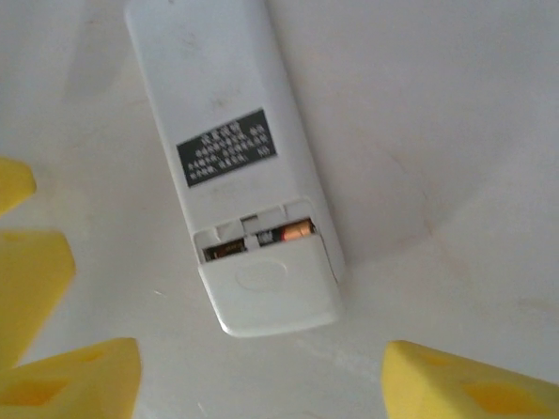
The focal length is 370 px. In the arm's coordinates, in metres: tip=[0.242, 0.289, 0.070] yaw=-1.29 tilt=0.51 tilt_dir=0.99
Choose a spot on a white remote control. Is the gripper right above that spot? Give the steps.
White remote control: pixel (230, 141)
Where the gripper would land: (299, 311)
Offset right in the image ≈ -0.025 m
Offset up in the image ≈ 0.060 m
Image right, in the arm's axes = (cos(yaw), sin(yaw)) = (cos(-1.29), sin(-1.29)) = (0.277, -0.961)
Image up, in the arm's axes = (-sin(yaw), cos(yaw)) = (0.961, 0.277)
Move = offset right × image right + offset up × image up = -0.025 × (0.277, -0.961) + 0.060 × (0.961, 0.277) = (0.051, 0.041) m
New position = tip + move = (0.242, 0.289) + (0.051, 0.041) = (0.293, 0.330) m
Distance to move = √(0.051² + 0.041²) = 0.065 m
Lined up (within 0.02 m)? 0.065 ≥ 0.02, so no
